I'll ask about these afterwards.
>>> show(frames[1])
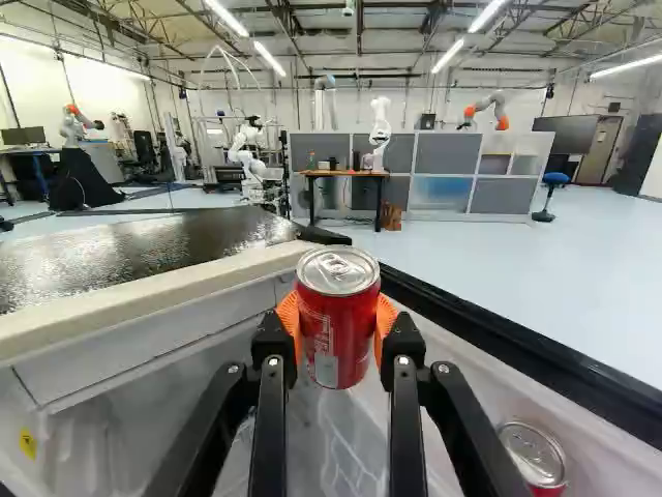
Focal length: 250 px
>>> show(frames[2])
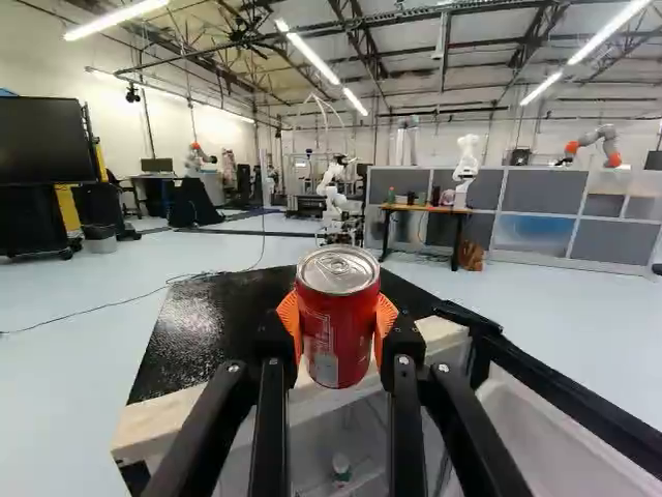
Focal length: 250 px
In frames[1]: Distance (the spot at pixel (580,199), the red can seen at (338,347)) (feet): 26.0
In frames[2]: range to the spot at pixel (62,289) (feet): 7.5
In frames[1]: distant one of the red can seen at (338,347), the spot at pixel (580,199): spot at pixel (580,199)
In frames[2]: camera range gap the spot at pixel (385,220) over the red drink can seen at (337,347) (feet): 10.3
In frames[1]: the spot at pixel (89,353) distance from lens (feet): 0.9
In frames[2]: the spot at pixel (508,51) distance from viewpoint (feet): 19.3
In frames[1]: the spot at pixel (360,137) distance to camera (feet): 10.8
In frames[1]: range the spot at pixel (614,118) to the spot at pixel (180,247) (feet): 37.6
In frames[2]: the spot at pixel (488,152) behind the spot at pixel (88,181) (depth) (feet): 14.4
